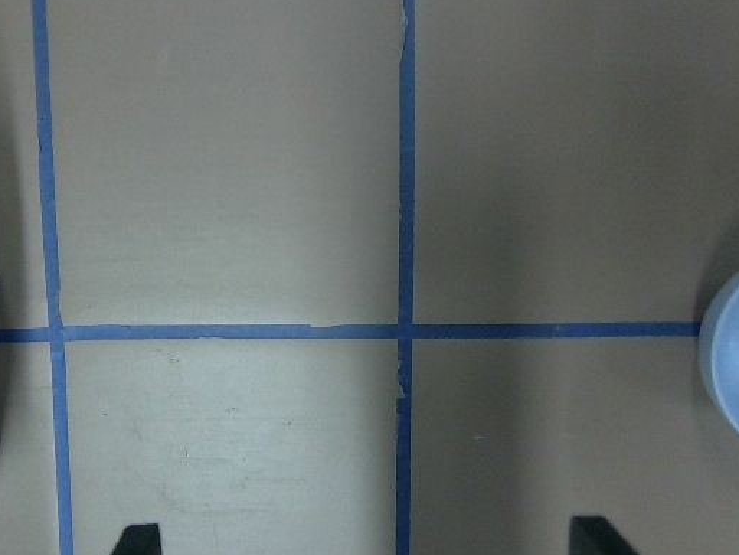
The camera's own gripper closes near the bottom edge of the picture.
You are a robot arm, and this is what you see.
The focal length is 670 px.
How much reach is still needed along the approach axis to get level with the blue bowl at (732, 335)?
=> The approach depth from the fingertips to the blue bowl is about 28.1 cm.
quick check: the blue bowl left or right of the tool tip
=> To reach the blue bowl, the hand has to go right.
